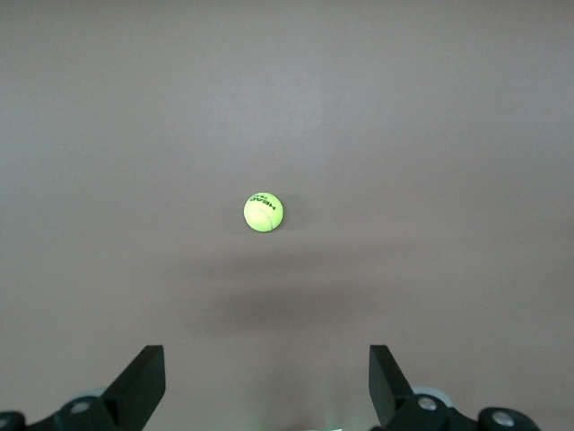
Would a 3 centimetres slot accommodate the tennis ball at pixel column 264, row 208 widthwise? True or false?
false
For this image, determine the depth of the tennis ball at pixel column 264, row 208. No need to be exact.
approximately 57 centimetres
